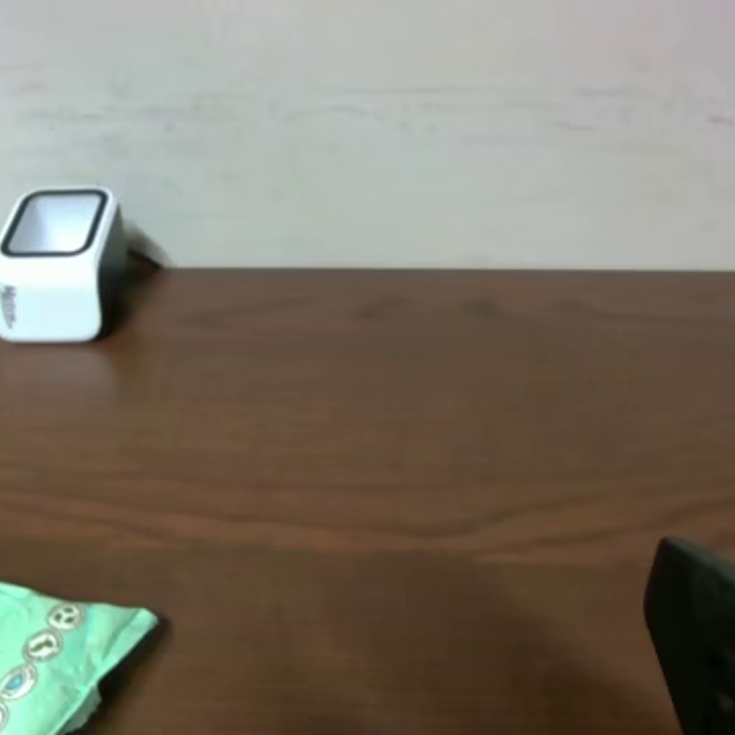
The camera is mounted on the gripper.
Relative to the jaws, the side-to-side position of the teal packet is 9.5 cm left.
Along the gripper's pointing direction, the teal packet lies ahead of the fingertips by 11.3 cm.
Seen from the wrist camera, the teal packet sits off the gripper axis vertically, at 13.0 cm down.
